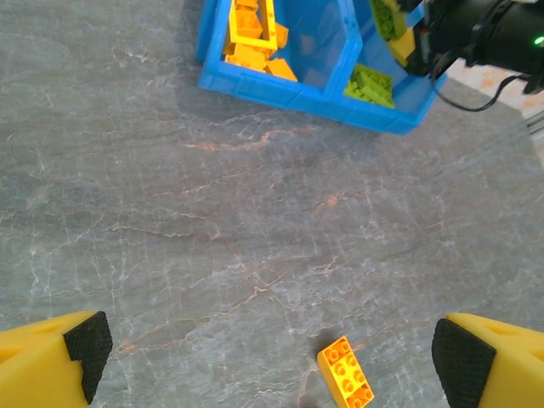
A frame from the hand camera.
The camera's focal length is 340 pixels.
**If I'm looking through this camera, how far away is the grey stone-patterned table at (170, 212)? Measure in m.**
0.322 meters.

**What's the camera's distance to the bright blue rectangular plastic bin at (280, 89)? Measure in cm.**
37.5 centimeters.

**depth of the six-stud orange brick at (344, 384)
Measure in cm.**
31.1 centimeters.

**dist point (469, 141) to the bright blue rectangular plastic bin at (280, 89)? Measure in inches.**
17.1 inches.

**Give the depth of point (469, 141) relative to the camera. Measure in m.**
0.618 meters.

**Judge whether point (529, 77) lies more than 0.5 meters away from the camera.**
No.

